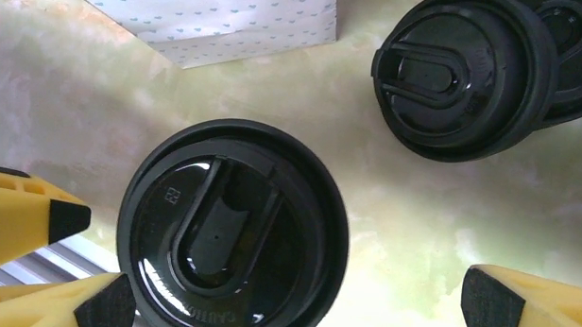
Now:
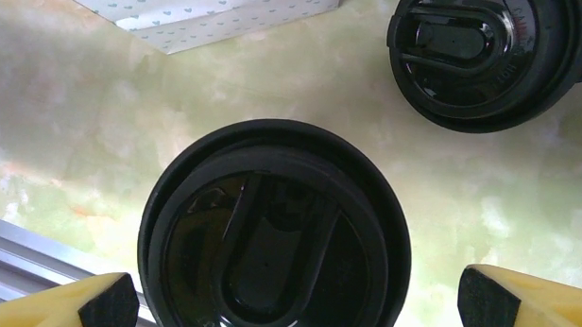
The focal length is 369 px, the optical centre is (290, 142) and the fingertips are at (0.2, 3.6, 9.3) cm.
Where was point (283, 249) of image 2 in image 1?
[232, 225]
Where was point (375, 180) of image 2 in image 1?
[323, 179]
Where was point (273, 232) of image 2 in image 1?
[226, 211]
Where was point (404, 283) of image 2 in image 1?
[340, 272]
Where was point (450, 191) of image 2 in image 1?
[426, 219]
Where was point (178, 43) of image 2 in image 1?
[191, 60]
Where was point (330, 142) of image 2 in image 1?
[288, 143]
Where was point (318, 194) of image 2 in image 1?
[265, 180]
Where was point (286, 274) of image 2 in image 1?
[233, 246]
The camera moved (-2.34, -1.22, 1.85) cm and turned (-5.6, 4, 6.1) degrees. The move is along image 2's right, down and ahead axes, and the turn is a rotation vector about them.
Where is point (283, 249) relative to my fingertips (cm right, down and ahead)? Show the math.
Same point in image 1: (232, 225)
Lens distortion: small
With the camera's turn undone = (232, 225) rotated by (5.6, -4, -6.1) degrees = (214, 196)
Shift in x = 214 - 283 = -69 px
Pixels from centre = 214 - 290 = -76 px
Depth = (focal length * move right - pixels from centre * move ahead) / shift = (369 * (-2.34) - (-76) * 1.85) / (-69) = (-863.46 - (-140.6)) / (-69) = -722.86 / (-69) = 10.5 cm
Right of the camera = (x - centre x) * depth / focal length = (283 - 290) * 10.5 / 369 = -0.2 cm
Down from the camera = (y - centre y) * depth / focal length = (249 - 142) * 10.5 / 369 = 3.0 cm
Offset = (right, down, depth) - fingertips = (-0.2, 3.0, 10.5) - (0.2, 3.6, 9.3) = (-0.4, -0.6, 1.2) cm
Between the fingers? maybe
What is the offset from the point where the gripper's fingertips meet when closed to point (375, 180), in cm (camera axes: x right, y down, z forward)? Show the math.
Same point in image 1: (323, 179)
Lens distortion: small
With the camera's turn undone = (323, 179) rotated by (5.6, -4, -6.1) degrees = (299, 140)
Shift in x = 299 - 375 = -76 px
Pixels from centre = 299 - 290 = 9 px
Depth = (focal length * move right - pixels from centre * move ahead) / shift = (369 * (-2.34) - 9 * 1.85) / (-76) = (-863.46 - 16.65) / (-76) = -880.11 / (-76) = 11.6 cm
Right of the camera = (x - centre x) * depth / focal length = (375 - 290) * 11.6 / 369 = 2.7 cm
Down from the camera = (y - centre y) * depth / focal length = (180 - 142) * 11.6 / 369 = 1.2 cm
Offset = (right, down, depth) - fingertips = (2.7, 1.2, 11.6) - (0.2, 3.6, 9.3) = (2.5, -2.4, 2.3) cm
Between the fingers? no
